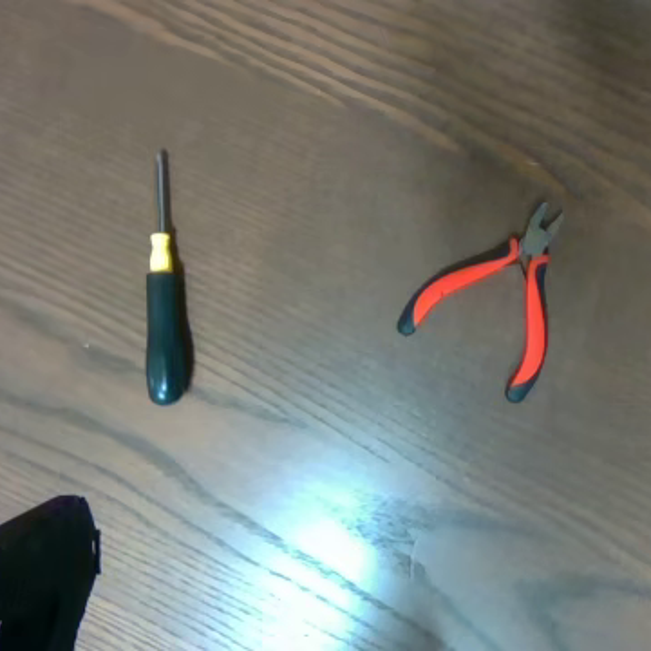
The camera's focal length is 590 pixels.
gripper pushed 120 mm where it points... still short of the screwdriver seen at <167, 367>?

Yep

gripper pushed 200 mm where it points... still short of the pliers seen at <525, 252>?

Yep

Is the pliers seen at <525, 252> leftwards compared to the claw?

Nope

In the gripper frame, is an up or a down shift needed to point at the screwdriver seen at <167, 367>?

Go down.

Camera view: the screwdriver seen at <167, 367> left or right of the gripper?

Confirmed: left.

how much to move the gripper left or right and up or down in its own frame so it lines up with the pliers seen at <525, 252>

Move the gripper 80 mm right and 35 mm down.

